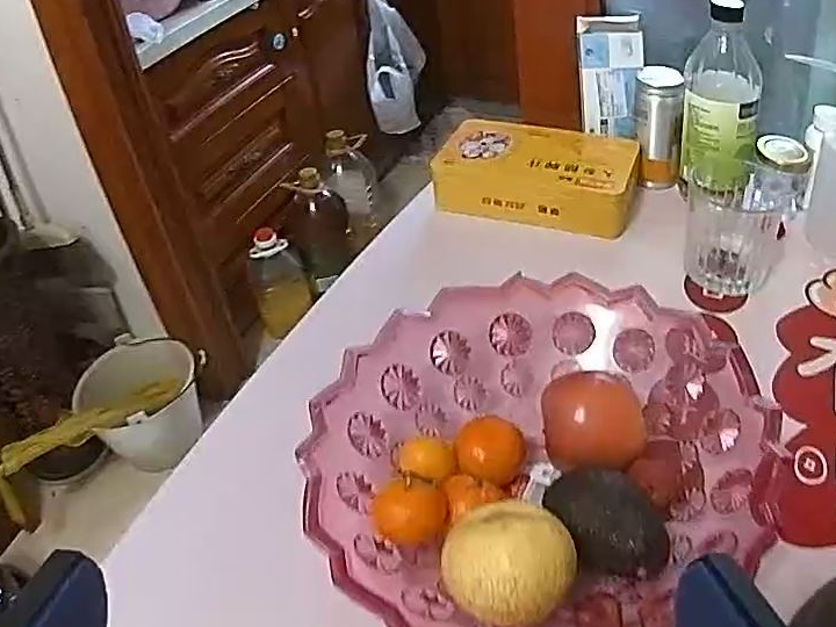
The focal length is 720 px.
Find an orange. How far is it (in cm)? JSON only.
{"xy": [492, 452], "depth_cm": 41.9}
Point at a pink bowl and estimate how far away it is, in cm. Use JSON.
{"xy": [487, 346], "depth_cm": 47.7}
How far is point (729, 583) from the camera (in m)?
0.092
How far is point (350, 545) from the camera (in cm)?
36.6
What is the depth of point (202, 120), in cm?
137.0
